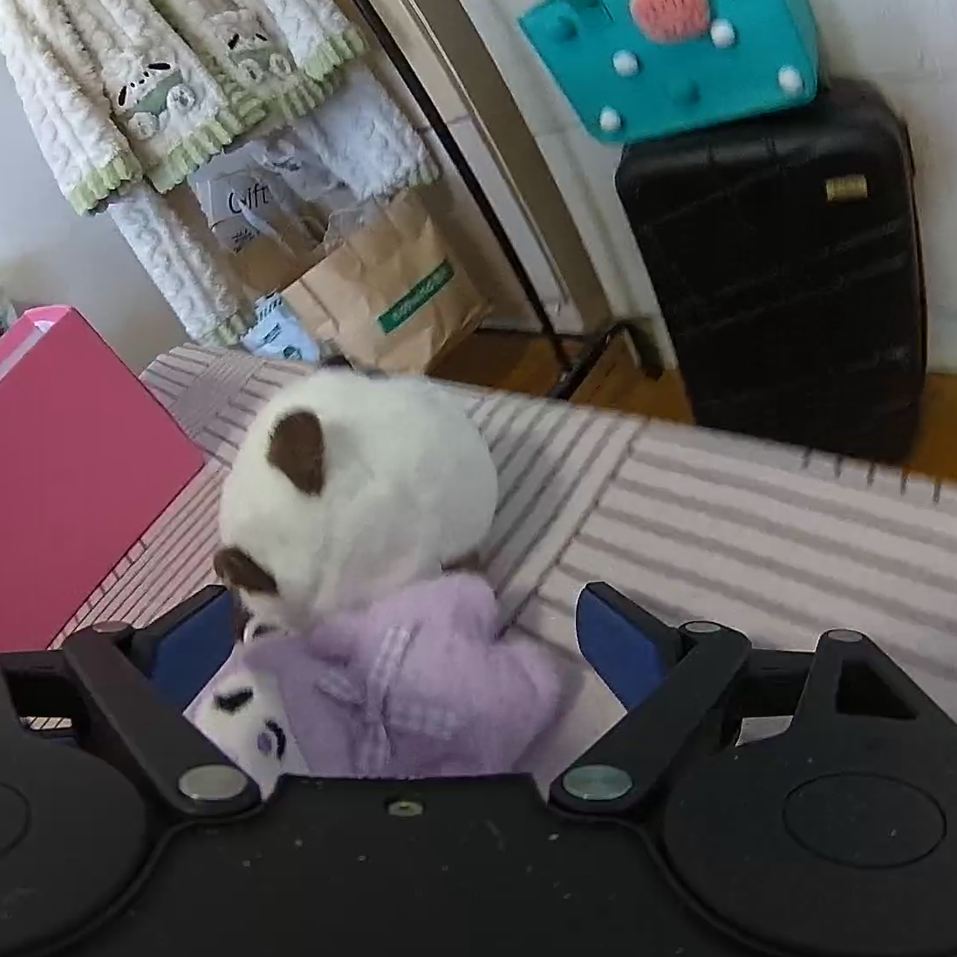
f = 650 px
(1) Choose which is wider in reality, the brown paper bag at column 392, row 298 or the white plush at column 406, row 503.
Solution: brown paper bag
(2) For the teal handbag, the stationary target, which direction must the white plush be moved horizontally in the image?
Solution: right
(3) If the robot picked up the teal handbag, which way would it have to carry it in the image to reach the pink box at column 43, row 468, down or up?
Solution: down
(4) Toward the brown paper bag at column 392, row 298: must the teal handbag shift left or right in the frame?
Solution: left
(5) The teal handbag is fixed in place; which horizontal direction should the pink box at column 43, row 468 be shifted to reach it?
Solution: right
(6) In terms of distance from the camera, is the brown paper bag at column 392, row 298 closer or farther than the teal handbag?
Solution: farther
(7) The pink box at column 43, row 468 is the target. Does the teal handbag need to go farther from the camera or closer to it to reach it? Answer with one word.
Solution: closer
